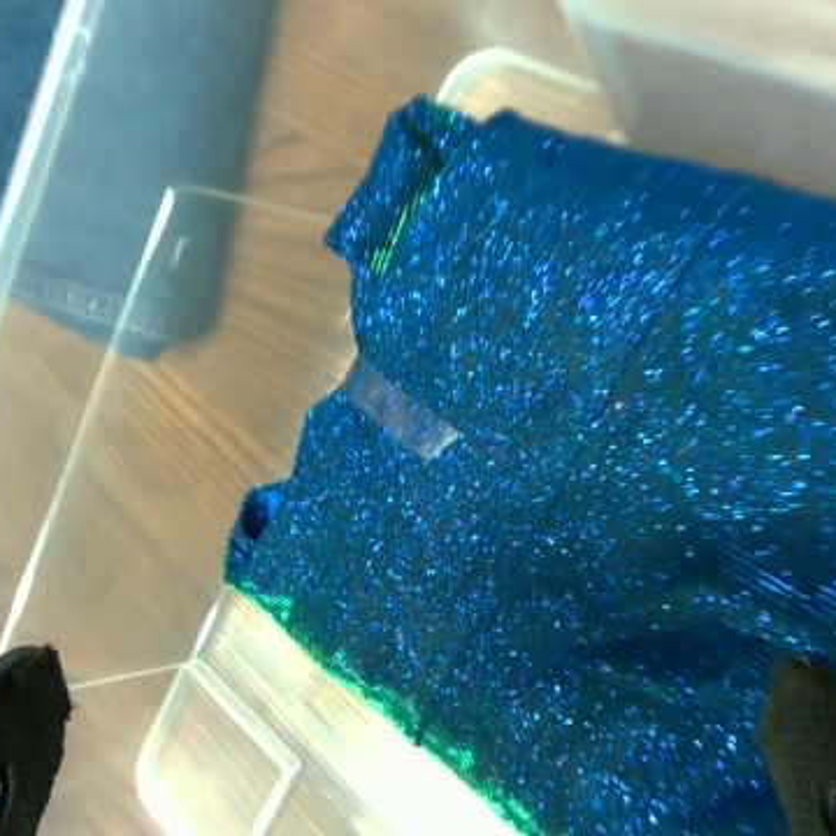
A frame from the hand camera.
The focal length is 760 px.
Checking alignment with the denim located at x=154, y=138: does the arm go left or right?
left
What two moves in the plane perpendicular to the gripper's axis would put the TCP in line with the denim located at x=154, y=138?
107 millimetres left, 47 millimetres up
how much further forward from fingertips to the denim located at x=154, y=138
roughly 250 millimetres
